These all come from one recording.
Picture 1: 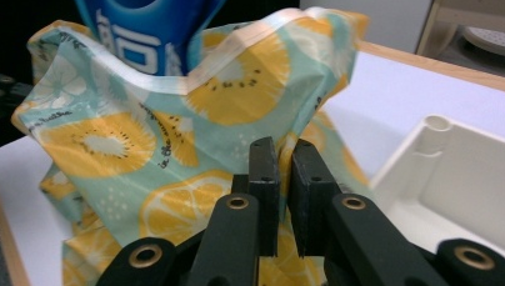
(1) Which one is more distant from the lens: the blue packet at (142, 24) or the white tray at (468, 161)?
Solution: It would be the white tray.
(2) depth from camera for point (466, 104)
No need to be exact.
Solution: The camera is 322 mm from point (466, 104).
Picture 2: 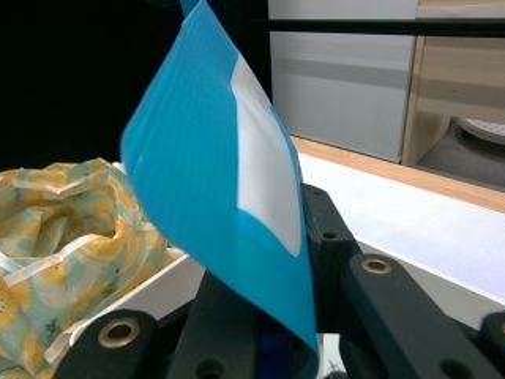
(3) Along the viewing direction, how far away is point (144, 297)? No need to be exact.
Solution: Its depth is about 243 mm.
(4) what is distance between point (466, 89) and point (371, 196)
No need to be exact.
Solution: 1110 mm
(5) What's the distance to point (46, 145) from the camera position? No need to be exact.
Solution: It's roughly 1232 mm from the lens.
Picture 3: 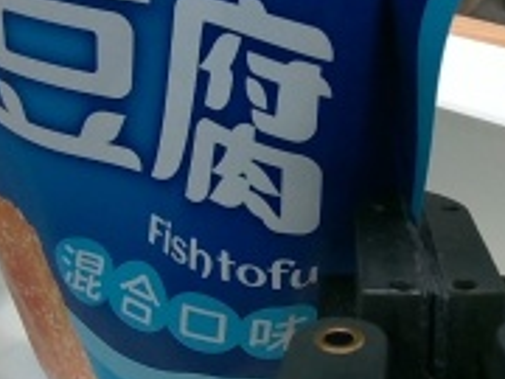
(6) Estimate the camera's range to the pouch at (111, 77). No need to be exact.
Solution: Approximately 110 mm.
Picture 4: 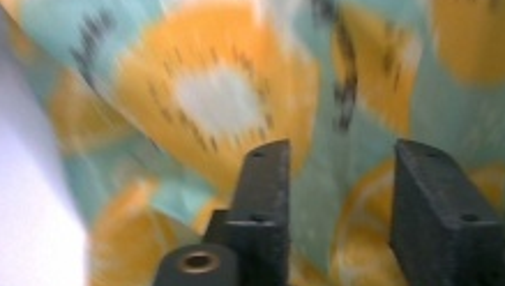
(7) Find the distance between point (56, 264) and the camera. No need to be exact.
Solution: The camera is 155 mm from point (56, 264).
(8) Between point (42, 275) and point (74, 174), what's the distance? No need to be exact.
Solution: They're about 33 mm apart.
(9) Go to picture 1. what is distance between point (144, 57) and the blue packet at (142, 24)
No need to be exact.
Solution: About 17 mm apart.
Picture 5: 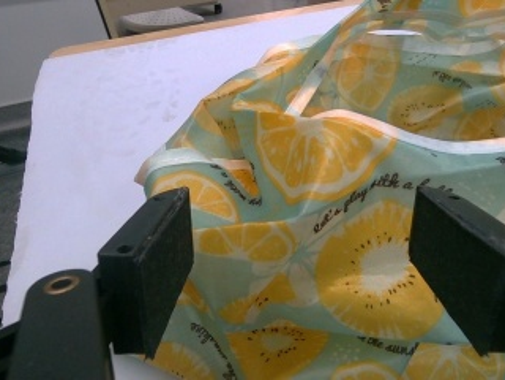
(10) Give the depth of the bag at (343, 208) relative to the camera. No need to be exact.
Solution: Estimated at 112 mm.
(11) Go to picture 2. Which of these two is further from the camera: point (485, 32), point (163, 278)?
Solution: Probably point (485, 32).
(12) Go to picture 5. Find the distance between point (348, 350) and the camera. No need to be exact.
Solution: 140 mm from the camera.
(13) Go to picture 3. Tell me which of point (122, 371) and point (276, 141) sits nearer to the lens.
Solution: The closer one is point (276, 141).
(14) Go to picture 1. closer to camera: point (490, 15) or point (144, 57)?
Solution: Closer: point (144, 57)
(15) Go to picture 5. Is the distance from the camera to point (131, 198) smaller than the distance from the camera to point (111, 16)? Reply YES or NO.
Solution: YES
